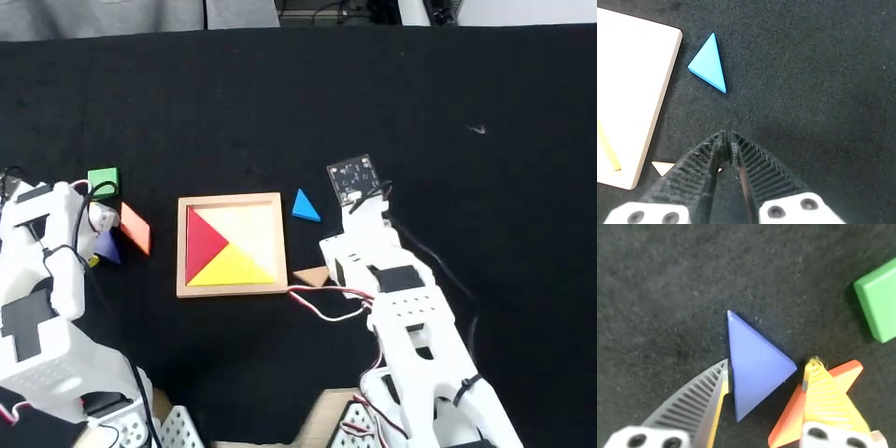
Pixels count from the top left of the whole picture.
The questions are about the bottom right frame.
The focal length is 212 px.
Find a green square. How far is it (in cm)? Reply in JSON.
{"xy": [880, 301], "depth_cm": 9.6}
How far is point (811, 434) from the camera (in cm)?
7.2
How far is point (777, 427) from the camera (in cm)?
13.1
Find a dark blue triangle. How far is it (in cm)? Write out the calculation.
Pixel: (754, 364)
Endpoints: (731, 366), (792, 360)
Size in the image = √((792 - 731)² + (366 - 360)²) = 61 px
Actual size ≈ 3.1 cm
Depth = focal length × actual size / size in the image = 212 × 3.1 / 61 = 10.8 cm
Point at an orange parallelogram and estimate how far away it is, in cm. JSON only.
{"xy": [786, 422], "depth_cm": 12.3}
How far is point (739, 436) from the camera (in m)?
0.135
